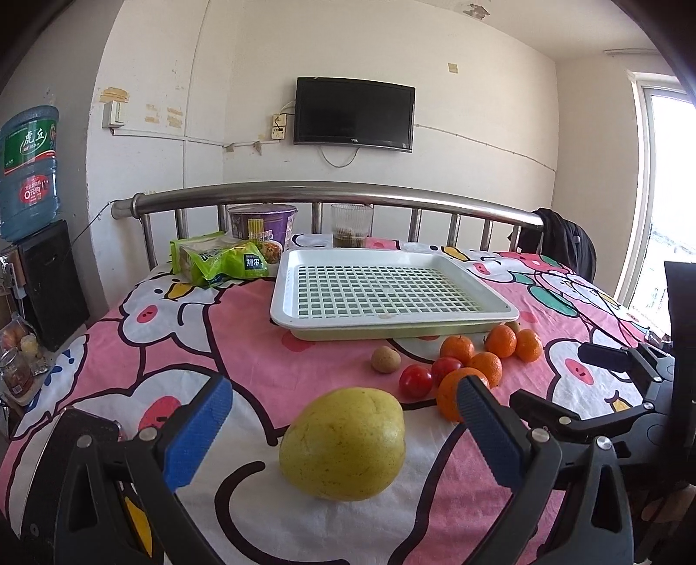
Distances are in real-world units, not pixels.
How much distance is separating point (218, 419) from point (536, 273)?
0.775m

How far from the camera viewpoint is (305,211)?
5.458 feet

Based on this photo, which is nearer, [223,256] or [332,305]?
[332,305]

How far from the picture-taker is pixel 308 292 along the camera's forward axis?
36.9 cm

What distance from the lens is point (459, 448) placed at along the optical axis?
0.556ft

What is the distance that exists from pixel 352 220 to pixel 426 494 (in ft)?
1.518

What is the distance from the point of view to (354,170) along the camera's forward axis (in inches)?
62.77

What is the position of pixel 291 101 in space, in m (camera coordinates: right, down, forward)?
(-0.339, -1.273, 1.345)

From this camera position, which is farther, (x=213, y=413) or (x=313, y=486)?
(x=313, y=486)

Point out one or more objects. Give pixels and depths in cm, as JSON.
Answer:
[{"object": "big yellow pomelo", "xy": [344, 443], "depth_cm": 11.3}]

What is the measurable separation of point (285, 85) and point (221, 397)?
1.885 meters

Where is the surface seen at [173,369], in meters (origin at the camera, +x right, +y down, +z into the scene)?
(-0.166, 0.067, 0.215)

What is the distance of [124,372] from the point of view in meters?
0.194

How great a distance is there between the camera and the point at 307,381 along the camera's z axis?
0.230 m

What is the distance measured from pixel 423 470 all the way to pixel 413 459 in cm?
1.2

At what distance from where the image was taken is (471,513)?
0.387 feet

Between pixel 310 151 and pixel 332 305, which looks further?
pixel 310 151

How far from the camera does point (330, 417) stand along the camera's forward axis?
124 mm
